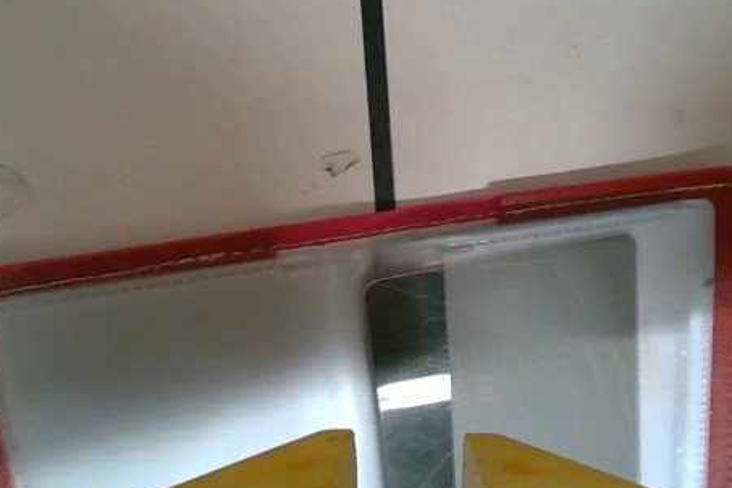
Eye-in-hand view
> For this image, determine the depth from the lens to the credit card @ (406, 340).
Roughly 11.9 cm.
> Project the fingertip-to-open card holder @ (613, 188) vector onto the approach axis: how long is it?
Roughly 5.2 cm.
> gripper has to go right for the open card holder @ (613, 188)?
Yes.
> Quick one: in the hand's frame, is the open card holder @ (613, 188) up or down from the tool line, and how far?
Up 2.2 cm.
